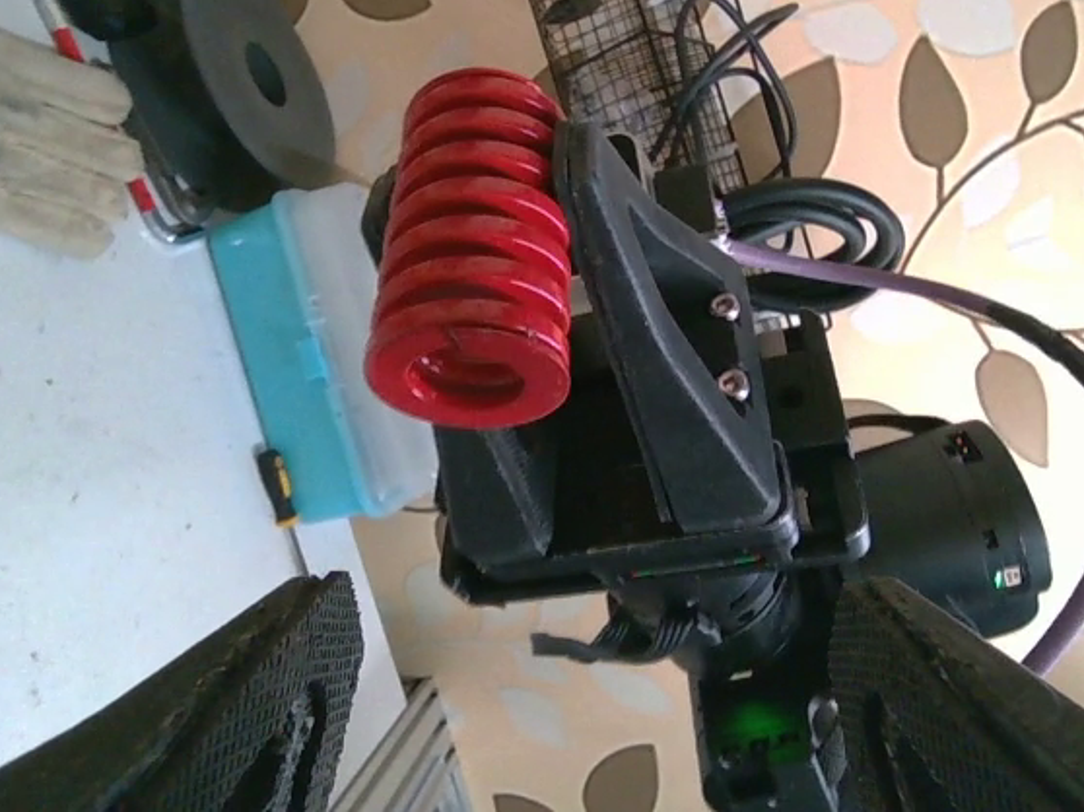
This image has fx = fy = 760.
(1) Before I do anything, I need to know how wide the red spring is. Use centimeters.
Solution: Around 2.7 cm.
(2) Give an estimate of the overall length of the red spring. Use centimeters.
Solution: Around 5.8 cm.
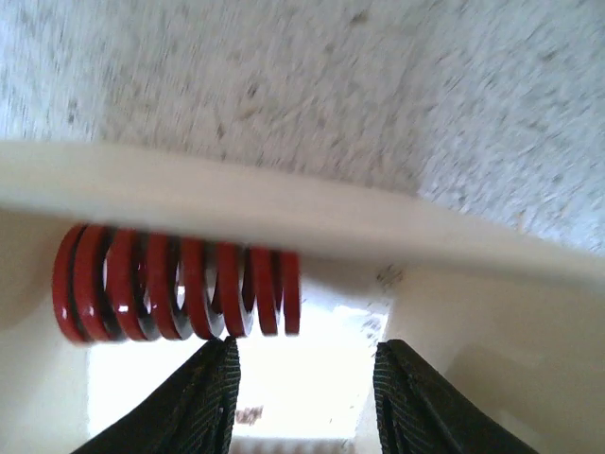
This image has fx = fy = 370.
(3) Before I do anything, I need to know how wide the small red spring is. Use centimeters.
Solution: Around 2.5 cm.
(4) Give an estimate of the overall length of the small red spring. Use centimeters.
Solution: Around 6.1 cm.
